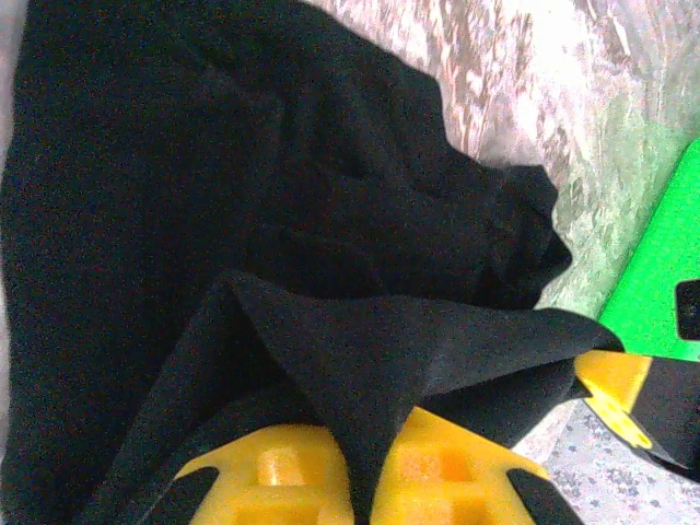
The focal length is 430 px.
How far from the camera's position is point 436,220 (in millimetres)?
211

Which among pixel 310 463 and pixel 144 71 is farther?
pixel 144 71

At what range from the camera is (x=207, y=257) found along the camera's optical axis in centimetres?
14.2

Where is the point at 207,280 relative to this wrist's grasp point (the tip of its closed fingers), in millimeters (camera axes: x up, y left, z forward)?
(29, 51, 50)

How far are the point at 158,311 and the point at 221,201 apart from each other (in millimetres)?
41

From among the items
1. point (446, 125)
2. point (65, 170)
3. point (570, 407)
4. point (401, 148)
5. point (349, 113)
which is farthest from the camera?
point (570, 407)

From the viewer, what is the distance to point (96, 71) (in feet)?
0.361

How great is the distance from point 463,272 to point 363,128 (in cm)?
10.6

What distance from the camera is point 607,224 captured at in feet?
1.421

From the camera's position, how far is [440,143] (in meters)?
0.206

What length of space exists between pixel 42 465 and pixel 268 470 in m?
0.102

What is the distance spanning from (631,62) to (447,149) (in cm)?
21.8

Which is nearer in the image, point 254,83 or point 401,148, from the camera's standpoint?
point 254,83

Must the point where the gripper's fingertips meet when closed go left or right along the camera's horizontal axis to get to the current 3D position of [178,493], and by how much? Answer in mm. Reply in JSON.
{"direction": "left", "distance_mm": 25}

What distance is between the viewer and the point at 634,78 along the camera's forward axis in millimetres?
337

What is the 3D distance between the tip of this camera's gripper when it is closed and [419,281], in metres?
0.133

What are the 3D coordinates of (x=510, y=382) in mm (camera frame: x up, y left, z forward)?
(-59, -77, 212)

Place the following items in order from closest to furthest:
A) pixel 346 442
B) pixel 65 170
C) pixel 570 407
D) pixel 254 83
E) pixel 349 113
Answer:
pixel 346 442 < pixel 65 170 < pixel 254 83 < pixel 349 113 < pixel 570 407

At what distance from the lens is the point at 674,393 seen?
237 mm

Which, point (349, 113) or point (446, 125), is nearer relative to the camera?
point (349, 113)

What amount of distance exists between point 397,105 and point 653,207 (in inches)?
19.37

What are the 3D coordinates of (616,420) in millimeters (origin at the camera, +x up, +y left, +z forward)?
(-96, -159, 258)

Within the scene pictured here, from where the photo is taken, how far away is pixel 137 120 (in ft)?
0.390

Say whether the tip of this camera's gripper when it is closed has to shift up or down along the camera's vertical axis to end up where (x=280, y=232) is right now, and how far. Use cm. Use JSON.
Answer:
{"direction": "up", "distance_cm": 4.6}

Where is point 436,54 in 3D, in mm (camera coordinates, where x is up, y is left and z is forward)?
(92, -36, 188)

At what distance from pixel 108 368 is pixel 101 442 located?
0.082ft

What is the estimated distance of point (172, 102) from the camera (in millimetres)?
123
